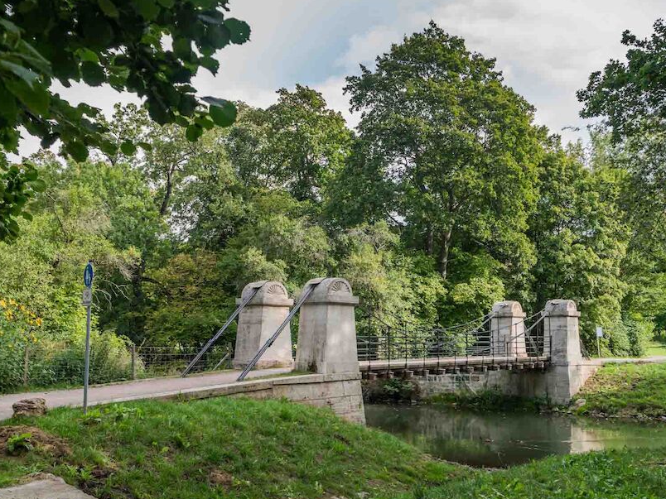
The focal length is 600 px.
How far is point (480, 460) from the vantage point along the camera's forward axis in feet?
41.6

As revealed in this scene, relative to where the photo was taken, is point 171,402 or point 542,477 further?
point 171,402

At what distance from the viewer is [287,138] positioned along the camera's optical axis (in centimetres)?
2418

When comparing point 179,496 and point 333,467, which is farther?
point 333,467

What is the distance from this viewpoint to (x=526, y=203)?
24.4m

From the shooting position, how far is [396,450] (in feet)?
31.2

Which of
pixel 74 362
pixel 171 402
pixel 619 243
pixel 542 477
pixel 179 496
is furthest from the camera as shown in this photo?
pixel 619 243

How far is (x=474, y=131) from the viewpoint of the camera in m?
22.8

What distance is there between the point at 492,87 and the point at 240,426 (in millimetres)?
18419

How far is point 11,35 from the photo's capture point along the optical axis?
62.6 inches

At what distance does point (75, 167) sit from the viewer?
21614 millimetres

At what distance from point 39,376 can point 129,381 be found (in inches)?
62.7

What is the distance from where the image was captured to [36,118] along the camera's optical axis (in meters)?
2.66

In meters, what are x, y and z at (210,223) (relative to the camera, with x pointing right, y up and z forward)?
(-4.19, 0.91, 20.65)

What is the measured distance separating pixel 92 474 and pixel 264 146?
20.0 meters

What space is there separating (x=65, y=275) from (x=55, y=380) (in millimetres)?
6983

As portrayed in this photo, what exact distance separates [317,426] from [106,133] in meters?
7.10

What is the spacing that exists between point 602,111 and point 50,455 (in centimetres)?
861

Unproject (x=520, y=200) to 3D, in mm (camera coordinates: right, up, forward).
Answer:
(7060, 1841, 22616)

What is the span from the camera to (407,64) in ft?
75.4

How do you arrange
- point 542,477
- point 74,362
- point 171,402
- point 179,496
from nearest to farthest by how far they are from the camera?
point 179,496, point 542,477, point 171,402, point 74,362

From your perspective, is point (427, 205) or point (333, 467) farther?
point (427, 205)

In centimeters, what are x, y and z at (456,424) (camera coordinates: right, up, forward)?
(362, -513, 1760)
